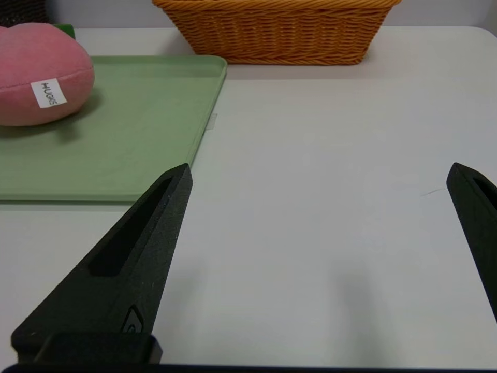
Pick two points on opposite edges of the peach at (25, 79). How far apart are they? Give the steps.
Real span ≈ 9.7 cm
Edge pixels: (25, 23), (25, 126)
Span in pixels = 126 - 23 = 103 px
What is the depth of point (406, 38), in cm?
51.8
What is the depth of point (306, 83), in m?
0.410
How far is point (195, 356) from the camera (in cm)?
17.7
